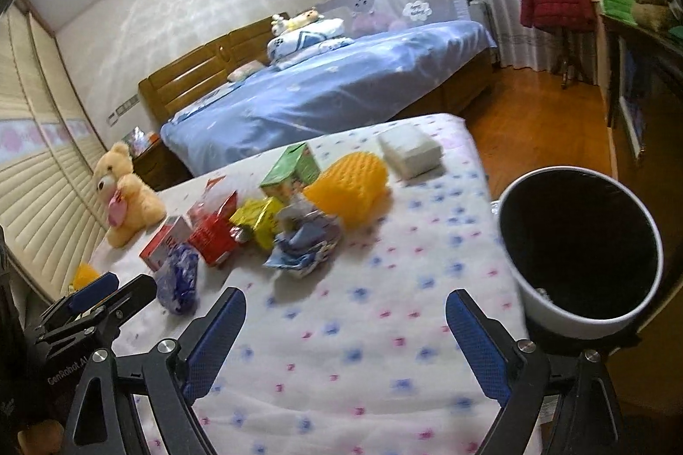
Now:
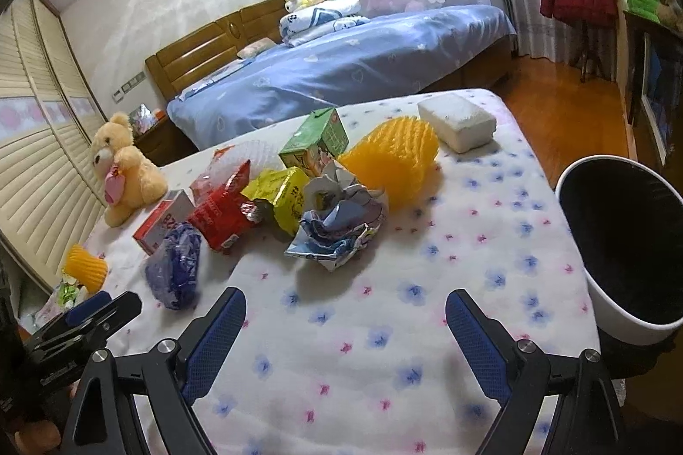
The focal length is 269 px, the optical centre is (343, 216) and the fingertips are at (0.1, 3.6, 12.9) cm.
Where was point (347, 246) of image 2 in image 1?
[310, 259]
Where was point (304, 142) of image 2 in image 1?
[280, 175]
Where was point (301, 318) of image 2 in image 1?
[276, 315]
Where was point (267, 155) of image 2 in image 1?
[251, 186]
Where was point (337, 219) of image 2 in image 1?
[301, 239]
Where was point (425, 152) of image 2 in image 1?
[371, 182]
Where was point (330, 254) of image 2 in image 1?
[296, 265]
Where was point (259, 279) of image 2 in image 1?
[246, 287]
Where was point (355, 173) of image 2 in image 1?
[315, 202]
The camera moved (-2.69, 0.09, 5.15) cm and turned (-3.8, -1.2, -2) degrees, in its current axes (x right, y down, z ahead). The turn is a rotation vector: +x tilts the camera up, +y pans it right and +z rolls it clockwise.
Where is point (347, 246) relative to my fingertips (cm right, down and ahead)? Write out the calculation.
In image 1: (310, 259)
Lens distortion: small
Corrected for the turn = (310, 259) rotated by (3.8, 1.2, 2) degrees = (315, 240)
Parallax in x = 315 - 347 = -32 px
Pixels from centre = 315 - 343 = -28 px
Depth = (focal length * move right - pixels from centre * move ahead) / parallax = (269 * (-2.69) - (-28) * 5.15) / (-32) = (-723.61 - (-144.2)) / (-32) = -579.41 / (-32) = 18.1 cm
Right of the camera = (x - centre x) * depth / focal length = (347 - 343) * 18.1 / 269 = 0.3 cm
Down from the camera = (y - centre y) * depth / focal length = (246 - 216) * 18.1 / 269 = 2.0 cm
From the fingertips = (right, down, depth) - fingertips = (0.3, 2.0, 18.1) - (0.1, 3.6, 12.9) = (0.2, -1.6, 5.2) cm
Between the fingers? no
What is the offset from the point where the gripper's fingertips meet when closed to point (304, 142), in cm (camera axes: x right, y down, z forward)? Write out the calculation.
In image 1: (280, 175)
Lens distortion: small
Corrected for the turn = (280, 175) rotated by (3.8, 1.2, 2) degrees = (287, 155)
Parallax in x = 287 - 304 = -17 px
Pixels from centre = 287 - 343 = -56 px
Depth = (focal length * move right - pixels from centre * move ahead) / parallax = (269 * (-2.69) - (-56) * 5.15) / (-17) = (-723.61 - (-288.4)) / (-17) = -435.21 / (-17) = 25.6 cm
Right of the camera ~ -3.8 cm
Down from the camera ~ -7.2 cm
From the fingertips = (right, down, depth) - fingertips = (-3.8, -7.2, 25.6) - (0.1, 3.6, 12.9) = (-3.9, -10.8, 12.7) cm
Between the fingers? no
